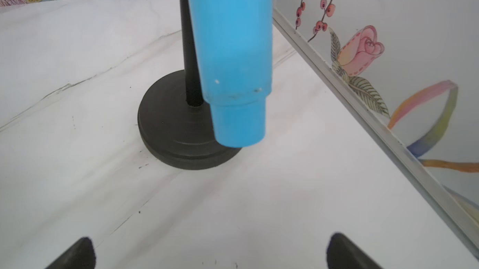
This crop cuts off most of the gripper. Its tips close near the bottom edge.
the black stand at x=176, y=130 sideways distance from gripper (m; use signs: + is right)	-0.028
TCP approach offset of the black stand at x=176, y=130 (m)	0.117
